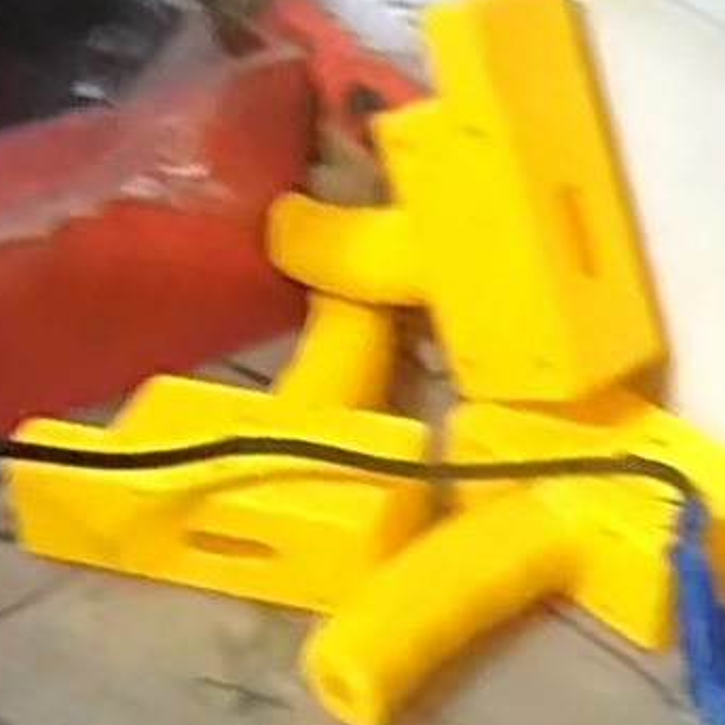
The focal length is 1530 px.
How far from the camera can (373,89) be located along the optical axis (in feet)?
1.888

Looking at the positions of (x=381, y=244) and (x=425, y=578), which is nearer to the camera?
(x=425, y=578)

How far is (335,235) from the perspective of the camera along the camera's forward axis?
0.565m

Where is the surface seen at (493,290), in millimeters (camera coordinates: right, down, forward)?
(42, -23, 495)

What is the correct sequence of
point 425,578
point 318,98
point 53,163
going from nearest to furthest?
point 425,578 → point 53,163 → point 318,98

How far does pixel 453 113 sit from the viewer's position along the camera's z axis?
480 mm

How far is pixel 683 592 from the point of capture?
0.442m

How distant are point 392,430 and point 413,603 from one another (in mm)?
82

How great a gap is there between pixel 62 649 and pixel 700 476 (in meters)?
0.213

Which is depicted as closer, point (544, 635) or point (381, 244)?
point (544, 635)

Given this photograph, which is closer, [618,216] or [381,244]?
[618,216]

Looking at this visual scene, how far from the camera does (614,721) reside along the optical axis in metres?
0.454

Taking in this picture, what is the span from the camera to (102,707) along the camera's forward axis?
0.465 metres

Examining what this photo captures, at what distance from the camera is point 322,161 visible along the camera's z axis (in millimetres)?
606

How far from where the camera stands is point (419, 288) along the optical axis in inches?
20.69

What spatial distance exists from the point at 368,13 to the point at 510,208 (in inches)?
5.59

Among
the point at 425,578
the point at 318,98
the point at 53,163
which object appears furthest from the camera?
the point at 318,98

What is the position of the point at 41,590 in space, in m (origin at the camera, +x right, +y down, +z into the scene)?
(-0.106, 0.076, 0.511)

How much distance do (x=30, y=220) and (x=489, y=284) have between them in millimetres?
143

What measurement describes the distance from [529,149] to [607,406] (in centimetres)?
9.5

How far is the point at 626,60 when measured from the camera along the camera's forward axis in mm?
484

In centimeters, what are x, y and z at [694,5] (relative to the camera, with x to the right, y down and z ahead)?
(9.8, -10.5, 45.5)

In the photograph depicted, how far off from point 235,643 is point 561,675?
0.105 meters
